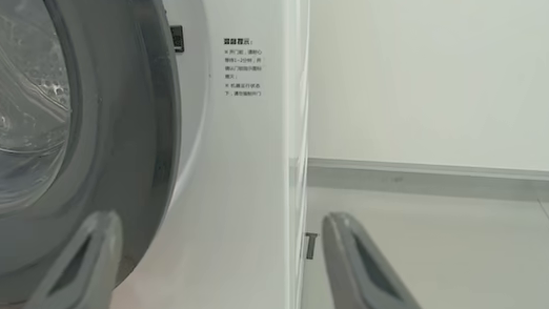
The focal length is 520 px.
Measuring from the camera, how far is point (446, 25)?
0.873m

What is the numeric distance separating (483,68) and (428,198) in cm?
26.4

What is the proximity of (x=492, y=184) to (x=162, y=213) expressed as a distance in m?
0.888

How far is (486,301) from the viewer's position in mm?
777

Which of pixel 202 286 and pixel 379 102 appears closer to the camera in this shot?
pixel 202 286

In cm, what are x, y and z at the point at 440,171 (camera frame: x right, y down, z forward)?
(30.3, 3.4, 101.2)

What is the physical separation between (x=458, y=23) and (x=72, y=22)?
2.302ft

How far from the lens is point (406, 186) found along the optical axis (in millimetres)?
1073

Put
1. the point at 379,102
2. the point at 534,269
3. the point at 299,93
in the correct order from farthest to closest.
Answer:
1. the point at 379,102
2. the point at 534,269
3. the point at 299,93

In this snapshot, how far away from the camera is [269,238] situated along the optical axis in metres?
0.431

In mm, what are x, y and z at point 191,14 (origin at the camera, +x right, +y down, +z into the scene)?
(-59, -99, 366)

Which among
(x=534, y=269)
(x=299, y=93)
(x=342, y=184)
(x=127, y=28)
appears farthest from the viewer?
(x=342, y=184)

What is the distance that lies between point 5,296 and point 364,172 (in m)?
0.833

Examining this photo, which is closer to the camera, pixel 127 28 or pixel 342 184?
pixel 127 28

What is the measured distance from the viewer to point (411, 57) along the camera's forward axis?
90.6cm

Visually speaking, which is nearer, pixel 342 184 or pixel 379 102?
pixel 379 102

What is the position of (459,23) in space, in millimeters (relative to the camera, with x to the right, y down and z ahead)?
(286, -205, 869)

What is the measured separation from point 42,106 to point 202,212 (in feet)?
0.570

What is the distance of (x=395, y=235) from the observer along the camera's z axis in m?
0.921

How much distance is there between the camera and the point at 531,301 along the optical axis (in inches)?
30.72

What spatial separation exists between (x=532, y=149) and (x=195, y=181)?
0.750m

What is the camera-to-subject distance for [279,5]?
347 millimetres

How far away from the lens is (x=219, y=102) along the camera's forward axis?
14.96 inches
